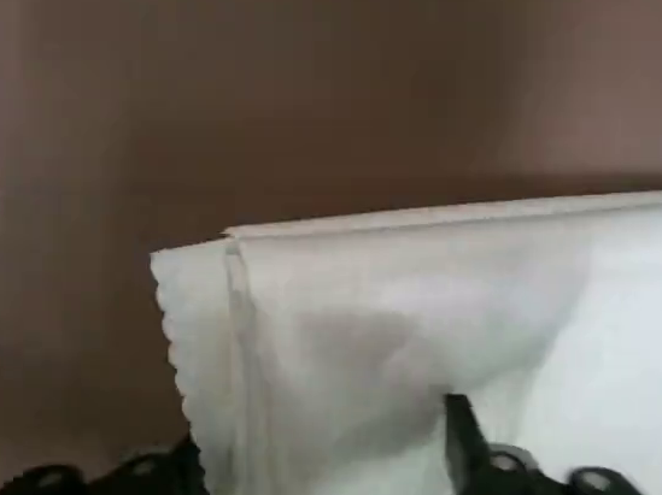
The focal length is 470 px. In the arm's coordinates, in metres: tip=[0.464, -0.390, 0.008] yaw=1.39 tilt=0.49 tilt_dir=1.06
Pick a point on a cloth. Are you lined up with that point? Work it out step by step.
Cloth: at (591, 322)
Going straight down, the gripper lands at: (347, 411)
Error right in the image ≈ 0.076 m
Error up in the image ≈ 0.028 m
Image right, in the arm's axes = (cos(yaw), sin(yaw)) = (cos(1.39), sin(1.39)) = (0.180, 0.984)
Image up, in the arm's axes = (-sin(yaw), cos(yaw)) = (-0.984, 0.180)
Move = error right × image right + error up × image up = 0.076 × (0.180, 0.984) + 0.028 × (-0.984, 0.180) = (-0.014, 0.080) m
Target = tip + move = (0.464, -0.390) + (-0.014, 0.080) = (0.450, -0.310) m
Distance to move = √((-0.014)² + 0.080²) = 0.081 m
Lined up (within 0.02 m)? 0.081 ≥ 0.02, so no
